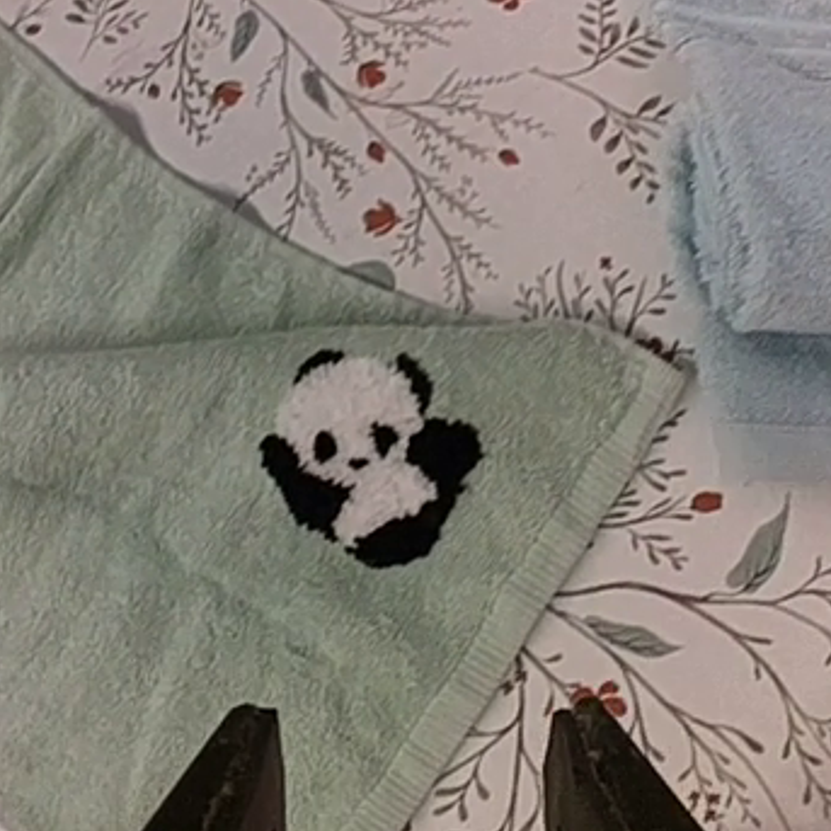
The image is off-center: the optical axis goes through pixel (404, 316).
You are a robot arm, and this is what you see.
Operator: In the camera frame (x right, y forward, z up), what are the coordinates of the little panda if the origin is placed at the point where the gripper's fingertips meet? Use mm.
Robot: (-12, 152, 4)
